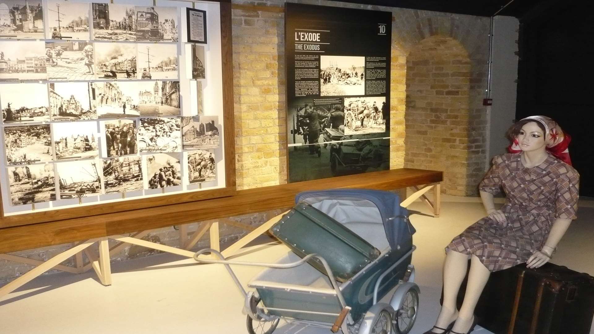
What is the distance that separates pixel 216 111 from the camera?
5098 millimetres

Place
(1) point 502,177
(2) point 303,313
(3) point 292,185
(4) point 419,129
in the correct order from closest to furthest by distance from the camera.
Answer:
(2) point 303,313
(1) point 502,177
(3) point 292,185
(4) point 419,129

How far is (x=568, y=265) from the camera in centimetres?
497

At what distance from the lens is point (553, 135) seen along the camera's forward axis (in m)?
3.46

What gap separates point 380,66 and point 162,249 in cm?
325

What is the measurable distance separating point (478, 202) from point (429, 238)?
198 cm

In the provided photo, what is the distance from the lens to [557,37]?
7562mm

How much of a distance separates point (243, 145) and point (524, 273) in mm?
3010

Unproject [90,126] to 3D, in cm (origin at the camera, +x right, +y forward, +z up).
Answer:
(-169, 456, 33)

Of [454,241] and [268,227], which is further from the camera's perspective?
[268,227]

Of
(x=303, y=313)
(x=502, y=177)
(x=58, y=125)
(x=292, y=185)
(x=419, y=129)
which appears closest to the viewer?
(x=303, y=313)

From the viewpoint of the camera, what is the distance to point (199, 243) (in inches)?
218

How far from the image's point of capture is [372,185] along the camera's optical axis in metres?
5.79

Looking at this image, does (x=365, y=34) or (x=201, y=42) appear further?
(x=365, y=34)

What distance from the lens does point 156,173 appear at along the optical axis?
491 cm

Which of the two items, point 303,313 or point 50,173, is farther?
point 50,173

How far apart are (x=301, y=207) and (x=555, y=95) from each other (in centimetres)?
582

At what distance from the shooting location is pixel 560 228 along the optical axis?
11.0 ft

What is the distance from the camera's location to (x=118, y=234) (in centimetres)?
446

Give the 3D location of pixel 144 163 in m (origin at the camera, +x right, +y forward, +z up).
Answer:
(-1.33, 4.85, 0.03)

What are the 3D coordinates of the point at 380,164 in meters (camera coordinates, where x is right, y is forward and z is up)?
(0.98, 6.58, 0.03)

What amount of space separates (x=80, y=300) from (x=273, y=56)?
2.87m

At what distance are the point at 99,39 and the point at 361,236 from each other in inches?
102
